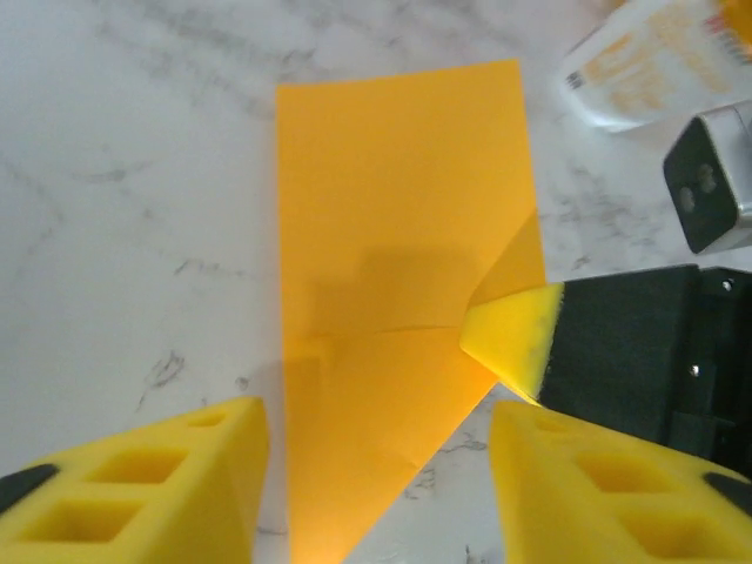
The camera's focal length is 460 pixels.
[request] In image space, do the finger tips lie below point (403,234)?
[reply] yes
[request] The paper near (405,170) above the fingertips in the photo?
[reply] yes
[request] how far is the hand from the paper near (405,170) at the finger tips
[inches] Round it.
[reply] 4
